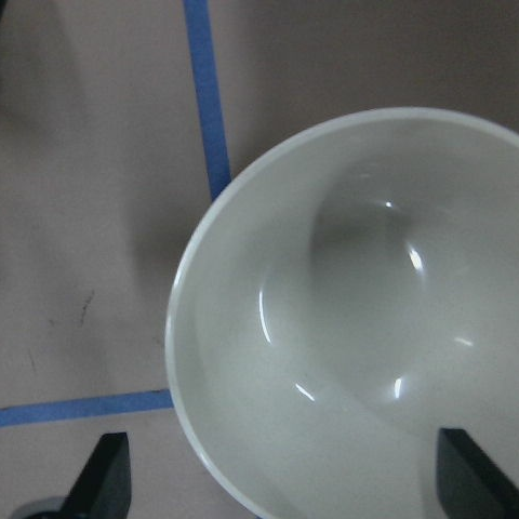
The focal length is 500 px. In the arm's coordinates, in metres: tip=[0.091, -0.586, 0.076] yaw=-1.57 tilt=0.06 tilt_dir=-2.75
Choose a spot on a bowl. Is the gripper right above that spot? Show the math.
Bowl: pixel (378, 291)
Going straight down, the gripper lands at: (265, 364)
Offset right in the picture ~ 0.053 m
Offset up in the picture ~ 0.030 m
Picture right, in the arm's axes = (cos(yaw), sin(yaw)) = (cos(-1.57), sin(-1.57)) = (0.001, -1.000)
Picture up, in the arm's axes = (-sin(yaw), cos(yaw)) = (1.000, 0.001)
Move = offset right * picture right + offset up * picture up = 0.053 * (0.001, -1.000) + 0.030 * (1.000, 0.001) = (0.030, -0.053) m
Target = tip + move = (0.091, -0.586) + (0.030, -0.053) = (0.121, -0.639) m
Distance to move = sqrt(0.030**2 + (-0.053)**2) = 0.061 m
Lined up (within 0.02 m)? 0.061 >= 0.02, so no
